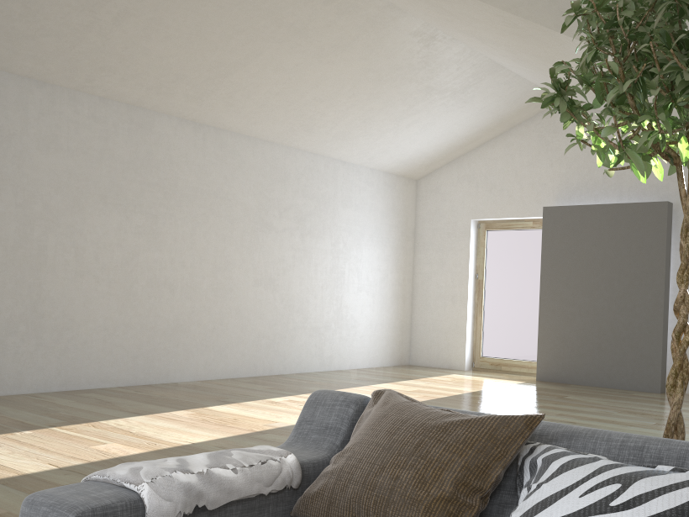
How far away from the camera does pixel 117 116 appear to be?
7561 millimetres

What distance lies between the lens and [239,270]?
8660 mm

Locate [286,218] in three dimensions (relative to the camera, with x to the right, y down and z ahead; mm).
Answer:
(-687, -484, 9220)

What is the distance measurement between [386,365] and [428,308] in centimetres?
105

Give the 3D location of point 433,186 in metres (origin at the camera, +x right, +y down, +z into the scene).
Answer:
(1.31, -1.07, 11.02)

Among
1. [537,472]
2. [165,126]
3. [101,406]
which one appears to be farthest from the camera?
[165,126]

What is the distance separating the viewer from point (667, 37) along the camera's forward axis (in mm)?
1669

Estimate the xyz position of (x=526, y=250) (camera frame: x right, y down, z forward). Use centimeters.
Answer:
(251, -11, 1014)

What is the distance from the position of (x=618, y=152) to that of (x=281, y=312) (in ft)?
24.4

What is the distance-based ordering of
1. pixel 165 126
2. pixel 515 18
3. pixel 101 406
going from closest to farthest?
pixel 515 18
pixel 101 406
pixel 165 126

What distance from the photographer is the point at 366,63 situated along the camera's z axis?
25.8 feet

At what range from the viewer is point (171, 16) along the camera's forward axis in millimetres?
6542

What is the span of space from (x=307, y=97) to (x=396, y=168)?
2.65 m

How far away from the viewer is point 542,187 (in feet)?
32.2

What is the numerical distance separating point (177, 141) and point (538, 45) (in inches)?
152

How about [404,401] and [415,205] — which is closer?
[404,401]

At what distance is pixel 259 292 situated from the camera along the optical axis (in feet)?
29.1

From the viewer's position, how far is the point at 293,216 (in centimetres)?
931

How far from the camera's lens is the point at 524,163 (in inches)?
395

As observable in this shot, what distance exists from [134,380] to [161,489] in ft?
20.9

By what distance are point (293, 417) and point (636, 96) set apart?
4.56 m

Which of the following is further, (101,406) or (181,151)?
(181,151)

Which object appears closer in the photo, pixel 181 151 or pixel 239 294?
pixel 181 151
